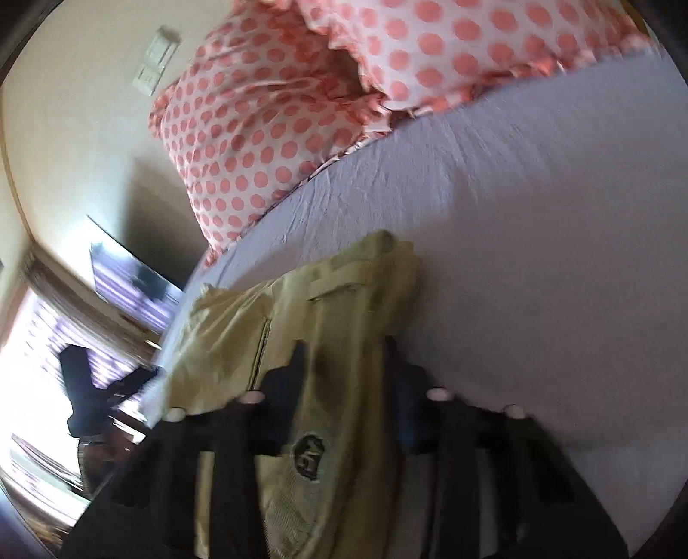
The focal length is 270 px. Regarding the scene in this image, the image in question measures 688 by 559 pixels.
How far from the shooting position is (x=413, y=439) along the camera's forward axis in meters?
0.067

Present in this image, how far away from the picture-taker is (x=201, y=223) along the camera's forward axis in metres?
0.509

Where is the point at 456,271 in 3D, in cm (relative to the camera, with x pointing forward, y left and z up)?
(12.4, -5.6, 0.4)

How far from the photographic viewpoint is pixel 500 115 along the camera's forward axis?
166 mm

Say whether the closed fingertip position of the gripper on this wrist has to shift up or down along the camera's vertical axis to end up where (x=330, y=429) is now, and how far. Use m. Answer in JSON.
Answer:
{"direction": "down", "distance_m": 0.026}

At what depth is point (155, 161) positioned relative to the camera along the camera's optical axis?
60.4 centimetres

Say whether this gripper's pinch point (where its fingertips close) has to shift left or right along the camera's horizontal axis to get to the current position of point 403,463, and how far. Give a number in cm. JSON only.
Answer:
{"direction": "right", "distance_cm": 2.3}

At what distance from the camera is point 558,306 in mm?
79

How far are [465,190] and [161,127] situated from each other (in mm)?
699

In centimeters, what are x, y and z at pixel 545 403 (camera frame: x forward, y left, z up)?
(6.5, -7.1, -4.3)

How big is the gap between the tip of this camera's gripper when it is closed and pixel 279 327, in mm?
53

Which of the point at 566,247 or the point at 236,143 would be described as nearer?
the point at 566,247

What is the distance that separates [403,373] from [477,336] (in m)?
0.037

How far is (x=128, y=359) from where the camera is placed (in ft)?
7.273

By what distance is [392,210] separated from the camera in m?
0.194

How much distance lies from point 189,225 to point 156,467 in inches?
38.26

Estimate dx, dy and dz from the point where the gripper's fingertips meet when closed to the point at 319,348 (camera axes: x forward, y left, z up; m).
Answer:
(-0.004, 0.013, 0.003)

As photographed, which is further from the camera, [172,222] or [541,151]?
[172,222]

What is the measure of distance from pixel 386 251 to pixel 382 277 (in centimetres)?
1.5

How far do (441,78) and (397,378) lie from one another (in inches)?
11.46

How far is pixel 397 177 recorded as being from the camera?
0.715 feet

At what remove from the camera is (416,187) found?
0.190 meters

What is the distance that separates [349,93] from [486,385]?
472 millimetres

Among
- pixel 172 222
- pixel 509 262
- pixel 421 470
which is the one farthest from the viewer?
pixel 172 222

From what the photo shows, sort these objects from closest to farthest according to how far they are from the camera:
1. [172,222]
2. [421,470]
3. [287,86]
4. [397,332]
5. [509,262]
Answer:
1. [421,470]
2. [509,262]
3. [397,332]
4. [287,86]
5. [172,222]

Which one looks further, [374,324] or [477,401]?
[374,324]

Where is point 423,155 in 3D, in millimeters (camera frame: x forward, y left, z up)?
(209, -70, 110)
